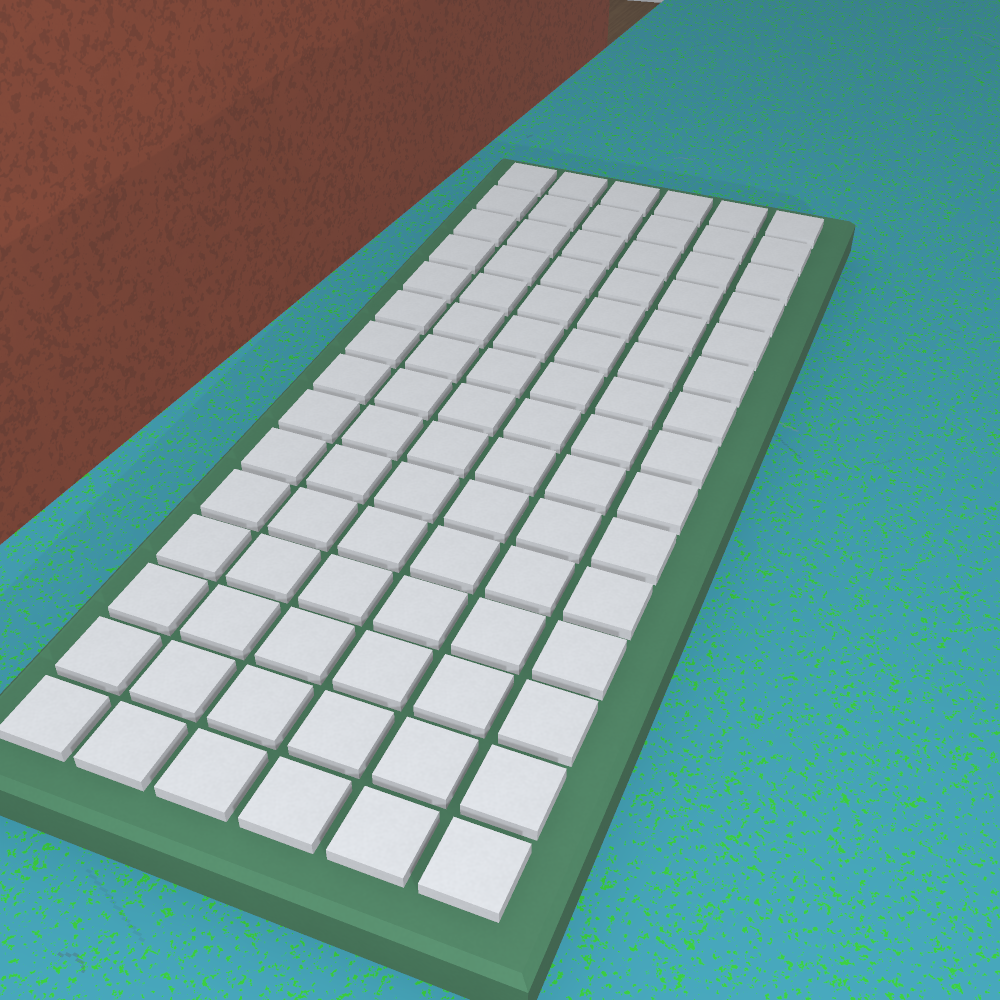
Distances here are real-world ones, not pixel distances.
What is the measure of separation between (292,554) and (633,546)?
0.080 m

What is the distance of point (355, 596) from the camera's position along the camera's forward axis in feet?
0.964

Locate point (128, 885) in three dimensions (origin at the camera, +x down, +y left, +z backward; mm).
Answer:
(76, 73, -256)

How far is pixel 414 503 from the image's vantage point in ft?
1.046

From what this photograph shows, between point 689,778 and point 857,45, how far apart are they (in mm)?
435

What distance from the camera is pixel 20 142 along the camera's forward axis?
664mm

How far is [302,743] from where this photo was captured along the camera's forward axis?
10.29 inches

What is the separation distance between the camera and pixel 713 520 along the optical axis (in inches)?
12.54

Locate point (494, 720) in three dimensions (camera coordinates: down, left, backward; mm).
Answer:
(46, 1, -270)

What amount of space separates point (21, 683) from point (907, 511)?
22.3 cm

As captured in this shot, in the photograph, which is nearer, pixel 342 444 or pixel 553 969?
pixel 553 969

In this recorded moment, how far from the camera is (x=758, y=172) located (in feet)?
1.626

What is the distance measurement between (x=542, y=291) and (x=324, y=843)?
7.98 inches

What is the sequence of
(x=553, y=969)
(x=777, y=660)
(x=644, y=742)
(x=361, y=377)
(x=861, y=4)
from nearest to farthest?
1. (x=553, y=969)
2. (x=644, y=742)
3. (x=777, y=660)
4. (x=361, y=377)
5. (x=861, y=4)

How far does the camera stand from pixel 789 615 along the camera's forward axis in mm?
313

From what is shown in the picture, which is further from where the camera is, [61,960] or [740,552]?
[740,552]

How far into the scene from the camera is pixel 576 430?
0.347m
